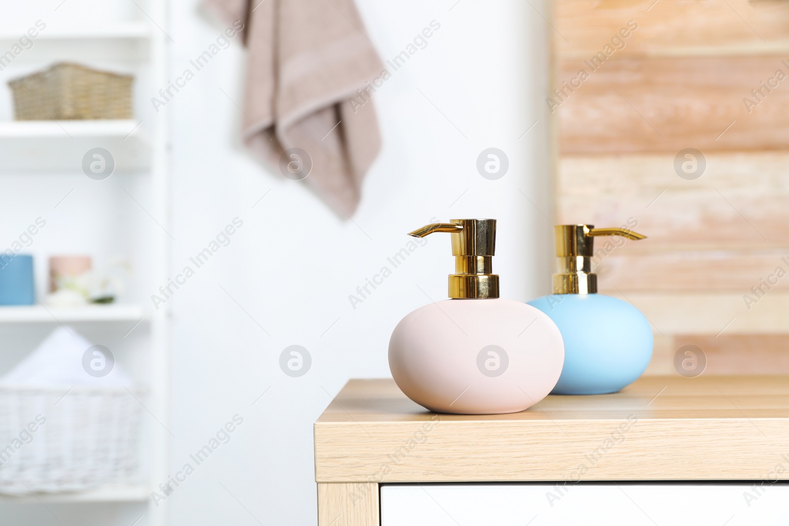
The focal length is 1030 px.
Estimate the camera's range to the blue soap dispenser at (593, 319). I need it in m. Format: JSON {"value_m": 0.797}
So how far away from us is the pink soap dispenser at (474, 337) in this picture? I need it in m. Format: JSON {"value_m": 0.702}
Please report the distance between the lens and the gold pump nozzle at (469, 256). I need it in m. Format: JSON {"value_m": 0.738}
